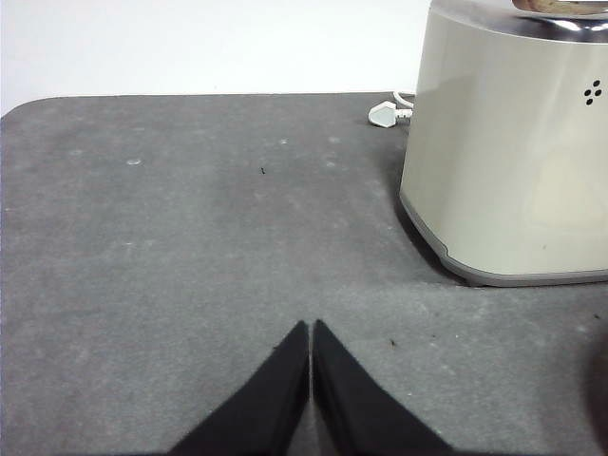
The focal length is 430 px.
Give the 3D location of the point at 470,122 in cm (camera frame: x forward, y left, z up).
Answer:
(26.5, -9.8, 6.5)

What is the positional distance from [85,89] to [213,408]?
61.2 centimetres

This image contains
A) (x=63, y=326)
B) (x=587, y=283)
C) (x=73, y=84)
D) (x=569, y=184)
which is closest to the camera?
(x=569, y=184)

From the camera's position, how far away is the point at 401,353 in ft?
0.879

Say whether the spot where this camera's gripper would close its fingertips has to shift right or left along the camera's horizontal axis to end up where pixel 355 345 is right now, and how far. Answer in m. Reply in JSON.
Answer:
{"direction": "right", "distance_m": 0.027}

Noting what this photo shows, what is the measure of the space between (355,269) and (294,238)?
64mm

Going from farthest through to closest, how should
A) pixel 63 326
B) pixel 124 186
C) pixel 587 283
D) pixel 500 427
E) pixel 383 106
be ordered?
pixel 383 106
pixel 124 186
pixel 587 283
pixel 63 326
pixel 500 427

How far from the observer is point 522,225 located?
0.275 meters

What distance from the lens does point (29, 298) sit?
0.987 ft

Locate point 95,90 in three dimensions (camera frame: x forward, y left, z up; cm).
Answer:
(67.2, 33.4, 21.4)

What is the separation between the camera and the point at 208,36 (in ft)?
2.151

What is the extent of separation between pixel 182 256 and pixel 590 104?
0.290 metres

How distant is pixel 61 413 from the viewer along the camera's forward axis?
0.229 metres

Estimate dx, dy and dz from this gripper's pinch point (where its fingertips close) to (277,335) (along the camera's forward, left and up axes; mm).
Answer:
(154, 22, -40)

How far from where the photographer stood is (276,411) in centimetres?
7.6

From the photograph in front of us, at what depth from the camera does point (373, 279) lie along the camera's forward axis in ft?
1.070

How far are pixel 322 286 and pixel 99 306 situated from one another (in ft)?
0.509

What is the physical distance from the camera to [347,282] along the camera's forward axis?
322 millimetres

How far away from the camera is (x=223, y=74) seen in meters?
0.690

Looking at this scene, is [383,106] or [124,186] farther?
[383,106]

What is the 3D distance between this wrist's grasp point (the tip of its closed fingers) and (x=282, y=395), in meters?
0.042

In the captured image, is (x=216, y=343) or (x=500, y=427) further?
(x=216, y=343)

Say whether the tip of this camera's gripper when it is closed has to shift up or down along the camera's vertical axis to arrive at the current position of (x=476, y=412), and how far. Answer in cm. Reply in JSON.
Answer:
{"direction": "down", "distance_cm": 7.1}

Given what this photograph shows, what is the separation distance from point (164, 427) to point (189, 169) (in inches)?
12.08

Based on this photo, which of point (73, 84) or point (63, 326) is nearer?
point (63, 326)

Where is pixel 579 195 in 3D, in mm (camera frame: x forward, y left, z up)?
(263, -163, 20)
